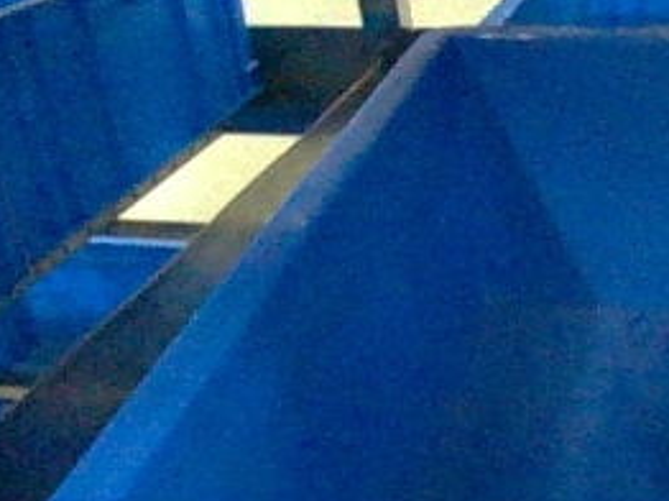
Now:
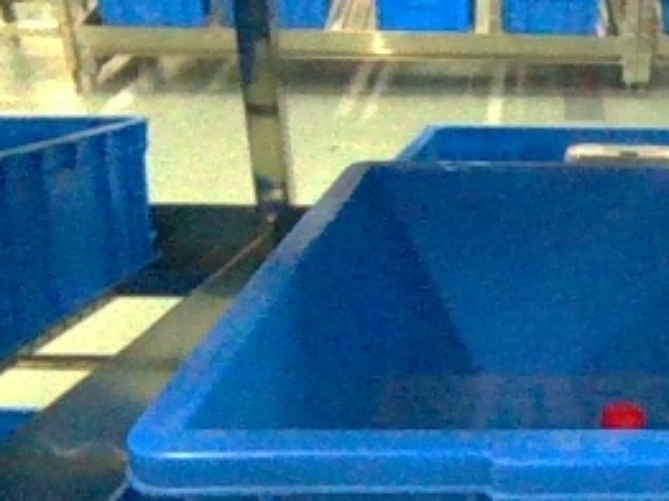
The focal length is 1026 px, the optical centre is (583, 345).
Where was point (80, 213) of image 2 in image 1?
[146, 57]
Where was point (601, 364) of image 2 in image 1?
out of view
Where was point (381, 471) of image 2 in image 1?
out of view
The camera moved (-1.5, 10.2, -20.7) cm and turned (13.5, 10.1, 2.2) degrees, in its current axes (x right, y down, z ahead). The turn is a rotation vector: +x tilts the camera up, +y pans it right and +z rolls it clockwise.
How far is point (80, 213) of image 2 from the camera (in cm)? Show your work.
Match in image 1: (146, 57)
Lens distortion: small
With the camera's turn undone = (146, 57) rotated by (-13.5, -10.1, -2.2) degrees = (-73, 313)
Shift in x = -73 - 80 = -153 px
Pixels from centre = -73 - 583 = -656 px
Depth = (focal length * move right - pixels from centre * move ahead) / shift = (1026 * (-1.5) - (-656) * (-20.7)) / (-153) = (-1539 - 13579.2) / (-153) = -15118.2 / (-153) = 98.8 cm
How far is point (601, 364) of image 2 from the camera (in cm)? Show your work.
Match in image 1: out of view, so can't triangulate
Depth ≈ 82.0 cm
